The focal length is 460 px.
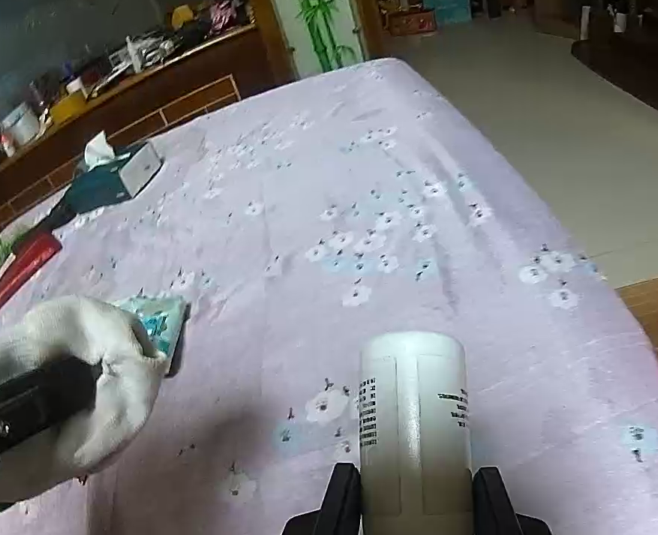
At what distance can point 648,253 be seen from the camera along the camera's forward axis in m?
1.230

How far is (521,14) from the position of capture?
145.96 inches

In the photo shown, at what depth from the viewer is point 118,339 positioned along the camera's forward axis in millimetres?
144

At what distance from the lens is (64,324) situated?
0.449 ft

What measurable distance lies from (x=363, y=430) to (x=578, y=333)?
0.191 m

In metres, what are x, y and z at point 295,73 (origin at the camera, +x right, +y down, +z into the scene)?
(-0.113, -0.566, 1.257)

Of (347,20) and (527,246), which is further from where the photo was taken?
(347,20)

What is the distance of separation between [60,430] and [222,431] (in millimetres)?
166

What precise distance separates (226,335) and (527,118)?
85.18 inches

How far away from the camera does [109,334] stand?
0.143m

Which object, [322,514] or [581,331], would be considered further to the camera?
[581,331]

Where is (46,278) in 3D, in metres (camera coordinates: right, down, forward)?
(-0.402, -0.006, 0.567)

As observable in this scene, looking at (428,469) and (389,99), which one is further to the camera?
(389,99)

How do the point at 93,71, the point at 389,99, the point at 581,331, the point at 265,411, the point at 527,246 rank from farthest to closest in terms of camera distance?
the point at 93,71
the point at 389,99
the point at 527,246
the point at 265,411
the point at 581,331

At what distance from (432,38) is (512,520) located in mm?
4024

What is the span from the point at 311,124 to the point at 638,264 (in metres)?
1.159

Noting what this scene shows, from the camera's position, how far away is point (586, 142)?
1.787 metres

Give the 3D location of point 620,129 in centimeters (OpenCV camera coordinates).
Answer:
(133.0, -73.3, 181.8)

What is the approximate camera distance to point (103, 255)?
538 millimetres

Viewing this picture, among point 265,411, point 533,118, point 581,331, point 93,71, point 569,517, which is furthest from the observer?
point 533,118

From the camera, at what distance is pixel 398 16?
3760 millimetres

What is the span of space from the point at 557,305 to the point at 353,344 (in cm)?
13.5

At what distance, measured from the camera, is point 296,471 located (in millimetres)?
242
